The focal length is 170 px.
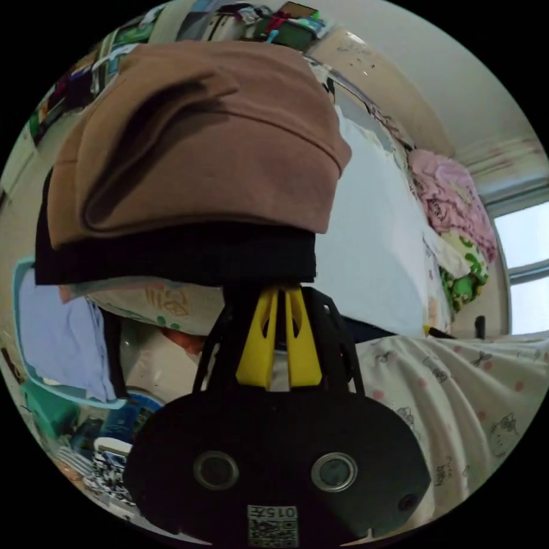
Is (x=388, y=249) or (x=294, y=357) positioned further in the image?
(x=388, y=249)

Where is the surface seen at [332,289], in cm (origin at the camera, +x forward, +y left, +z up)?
(21.9, -8.0, -2.1)

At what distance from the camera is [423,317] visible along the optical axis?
377mm

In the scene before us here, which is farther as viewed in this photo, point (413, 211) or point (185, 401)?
point (413, 211)

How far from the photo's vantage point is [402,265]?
1.108ft

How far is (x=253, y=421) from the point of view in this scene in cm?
4.0

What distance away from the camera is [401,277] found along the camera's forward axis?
1.066 feet

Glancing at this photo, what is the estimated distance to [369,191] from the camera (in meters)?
0.32

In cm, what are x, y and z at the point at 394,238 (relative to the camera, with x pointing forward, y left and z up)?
(33.8, -29.4, 9.1)

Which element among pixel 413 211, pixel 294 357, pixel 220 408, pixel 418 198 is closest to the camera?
pixel 220 408

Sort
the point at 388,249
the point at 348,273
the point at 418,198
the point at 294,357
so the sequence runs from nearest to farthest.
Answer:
the point at 294,357, the point at 348,273, the point at 388,249, the point at 418,198

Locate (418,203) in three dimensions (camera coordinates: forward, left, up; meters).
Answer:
(0.616, -0.747, 0.377)

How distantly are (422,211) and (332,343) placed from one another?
98.5cm

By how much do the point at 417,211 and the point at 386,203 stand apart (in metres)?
0.38

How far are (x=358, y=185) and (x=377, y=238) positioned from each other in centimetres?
12.2

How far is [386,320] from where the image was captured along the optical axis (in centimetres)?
26.7

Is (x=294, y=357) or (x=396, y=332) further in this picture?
(x=396, y=332)

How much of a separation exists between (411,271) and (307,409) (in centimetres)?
48.7

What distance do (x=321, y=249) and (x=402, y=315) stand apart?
26.8 cm

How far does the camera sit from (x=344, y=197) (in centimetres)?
26.6

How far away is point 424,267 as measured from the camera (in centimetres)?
44.1

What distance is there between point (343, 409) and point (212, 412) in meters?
0.04

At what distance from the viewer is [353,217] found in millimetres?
267
